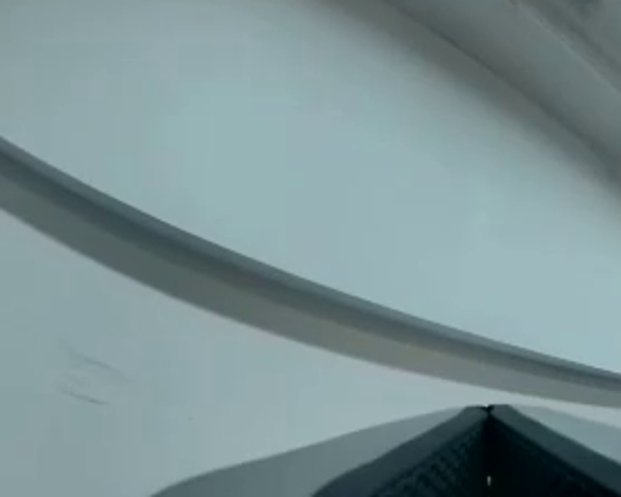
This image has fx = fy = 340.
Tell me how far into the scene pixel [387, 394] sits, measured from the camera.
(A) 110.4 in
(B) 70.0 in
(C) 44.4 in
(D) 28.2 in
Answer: C
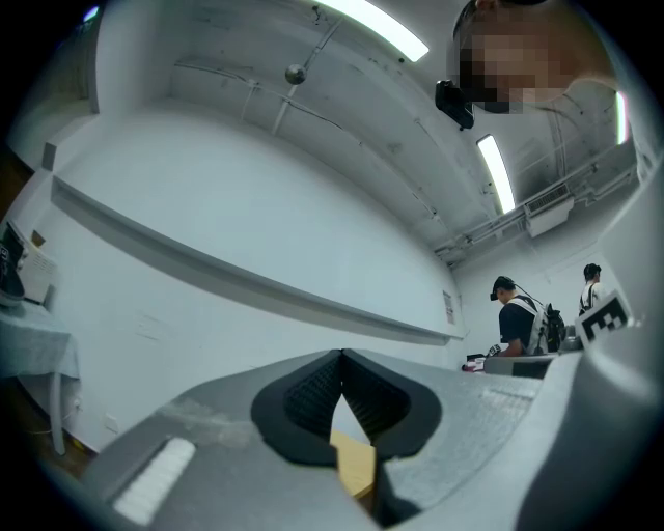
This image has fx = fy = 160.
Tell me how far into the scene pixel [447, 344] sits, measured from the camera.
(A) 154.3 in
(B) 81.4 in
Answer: B
